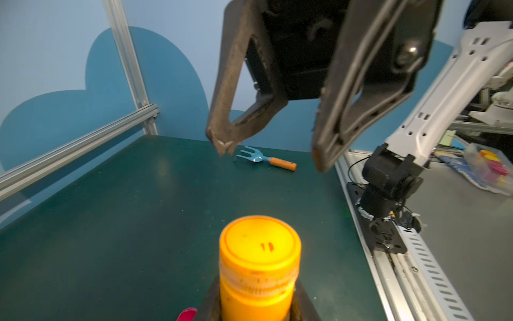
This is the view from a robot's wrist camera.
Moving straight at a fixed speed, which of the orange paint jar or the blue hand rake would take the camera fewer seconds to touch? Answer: the orange paint jar
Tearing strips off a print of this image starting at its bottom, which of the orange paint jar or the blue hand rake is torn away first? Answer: the orange paint jar
